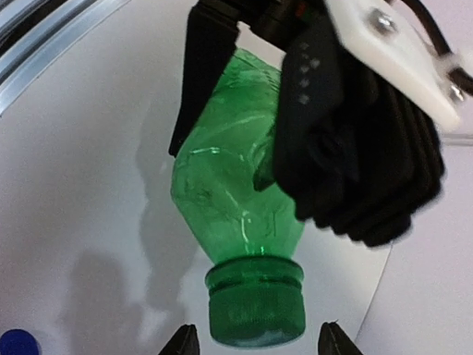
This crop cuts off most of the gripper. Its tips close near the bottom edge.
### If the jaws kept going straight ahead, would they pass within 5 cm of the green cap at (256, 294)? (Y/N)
Y

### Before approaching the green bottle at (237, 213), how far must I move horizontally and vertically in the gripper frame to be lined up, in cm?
1 cm to the left / 3 cm up

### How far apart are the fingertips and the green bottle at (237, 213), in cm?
4 cm

